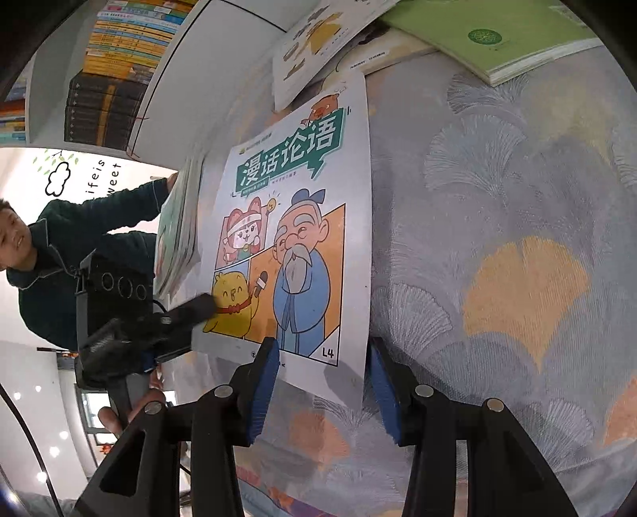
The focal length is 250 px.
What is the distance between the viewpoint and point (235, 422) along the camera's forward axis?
6.7cm

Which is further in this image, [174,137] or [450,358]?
[174,137]

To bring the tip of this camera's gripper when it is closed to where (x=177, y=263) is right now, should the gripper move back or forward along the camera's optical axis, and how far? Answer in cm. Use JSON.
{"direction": "forward", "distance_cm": 22.2}

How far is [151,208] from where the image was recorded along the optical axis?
0.62 m

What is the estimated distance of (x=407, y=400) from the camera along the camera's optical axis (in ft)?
0.24

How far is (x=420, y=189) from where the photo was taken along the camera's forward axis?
103 millimetres

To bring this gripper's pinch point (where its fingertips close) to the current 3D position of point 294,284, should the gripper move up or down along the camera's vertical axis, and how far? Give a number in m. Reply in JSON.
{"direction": "up", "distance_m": 0.030}

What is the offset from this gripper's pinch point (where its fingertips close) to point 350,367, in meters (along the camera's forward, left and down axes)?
(-0.002, -0.016, 0.015)

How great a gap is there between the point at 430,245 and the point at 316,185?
0.289ft

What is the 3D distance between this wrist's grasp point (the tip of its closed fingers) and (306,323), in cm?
2.4

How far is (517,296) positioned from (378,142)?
10.3cm

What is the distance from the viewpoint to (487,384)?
3.18 inches

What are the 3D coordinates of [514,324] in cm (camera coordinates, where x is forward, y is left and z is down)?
(7.4, -7.9, 2.0)

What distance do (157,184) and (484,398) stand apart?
0.86 m

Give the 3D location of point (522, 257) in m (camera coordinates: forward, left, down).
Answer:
(0.072, -0.081, -0.007)

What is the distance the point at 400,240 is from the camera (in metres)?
0.11

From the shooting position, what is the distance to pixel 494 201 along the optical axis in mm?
79

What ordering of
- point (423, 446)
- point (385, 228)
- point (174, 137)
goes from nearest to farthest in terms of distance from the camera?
point (423, 446) → point (385, 228) → point (174, 137)

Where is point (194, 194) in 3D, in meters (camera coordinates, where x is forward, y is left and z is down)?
(0.352, 0.207, -0.134)

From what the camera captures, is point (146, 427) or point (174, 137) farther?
point (174, 137)

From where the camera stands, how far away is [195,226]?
0.35 meters

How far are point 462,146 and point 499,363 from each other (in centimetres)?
9.8

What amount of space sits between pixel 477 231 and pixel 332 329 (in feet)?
0.31

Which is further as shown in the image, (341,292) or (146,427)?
(341,292)

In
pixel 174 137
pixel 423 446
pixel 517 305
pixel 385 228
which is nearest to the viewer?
pixel 423 446

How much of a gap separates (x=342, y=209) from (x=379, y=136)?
49 millimetres

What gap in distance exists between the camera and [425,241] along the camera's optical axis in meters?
0.10
